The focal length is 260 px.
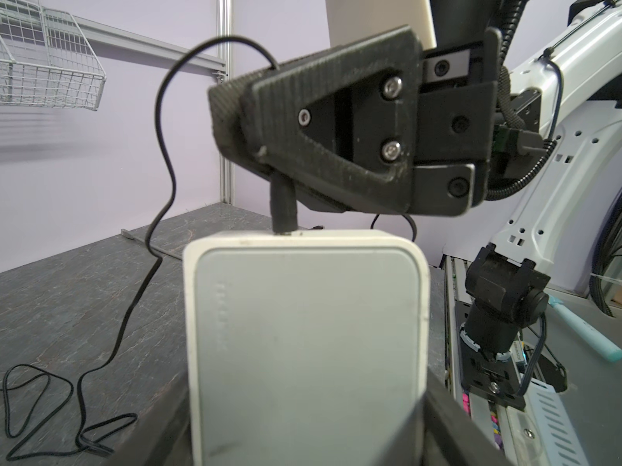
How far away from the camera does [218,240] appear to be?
2.83 inches

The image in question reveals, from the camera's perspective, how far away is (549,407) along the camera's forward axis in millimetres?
345

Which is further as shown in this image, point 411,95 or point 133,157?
point 133,157

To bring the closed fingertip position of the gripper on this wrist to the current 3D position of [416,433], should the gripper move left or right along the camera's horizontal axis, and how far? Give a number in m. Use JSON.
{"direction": "right", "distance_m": 0.034}

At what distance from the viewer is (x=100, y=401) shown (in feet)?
0.900

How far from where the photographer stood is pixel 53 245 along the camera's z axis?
0.509 meters

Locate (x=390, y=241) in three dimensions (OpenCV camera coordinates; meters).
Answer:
(0.022, 0.002, 0.074)

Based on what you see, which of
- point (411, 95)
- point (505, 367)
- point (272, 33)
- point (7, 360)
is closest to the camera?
point (411, 95)

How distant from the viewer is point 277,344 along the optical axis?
7.4 cm

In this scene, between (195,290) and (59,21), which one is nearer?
(195,290)

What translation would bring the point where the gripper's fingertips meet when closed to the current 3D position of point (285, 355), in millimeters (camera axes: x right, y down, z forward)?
(-3, -17, -20)

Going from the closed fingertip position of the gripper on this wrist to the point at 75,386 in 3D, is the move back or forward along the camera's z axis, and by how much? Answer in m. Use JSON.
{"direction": "forward", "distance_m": 0.190}

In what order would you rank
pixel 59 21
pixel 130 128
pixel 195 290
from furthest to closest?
pixel 130 128 > pixel 59 21 > pixel 195 290

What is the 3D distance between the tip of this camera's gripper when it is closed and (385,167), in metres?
0.082

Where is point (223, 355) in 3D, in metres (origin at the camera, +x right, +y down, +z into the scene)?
(-0.025, 0.032, 0.073)

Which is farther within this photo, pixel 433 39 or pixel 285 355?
pixel 433 39

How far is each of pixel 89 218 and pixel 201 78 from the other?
0.470m

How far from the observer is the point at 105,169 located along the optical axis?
0.574 meters

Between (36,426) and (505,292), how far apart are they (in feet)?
1.768

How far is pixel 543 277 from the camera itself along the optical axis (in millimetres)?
348

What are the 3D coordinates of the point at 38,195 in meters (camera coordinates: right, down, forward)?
(-0.519, -0.066, 0.478)

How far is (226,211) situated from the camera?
82.1 cm

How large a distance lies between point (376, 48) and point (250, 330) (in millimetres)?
92

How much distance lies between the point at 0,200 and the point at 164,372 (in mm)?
437

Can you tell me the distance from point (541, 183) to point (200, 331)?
0.438 metres

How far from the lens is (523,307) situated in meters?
0.350

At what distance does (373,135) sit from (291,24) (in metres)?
0.771
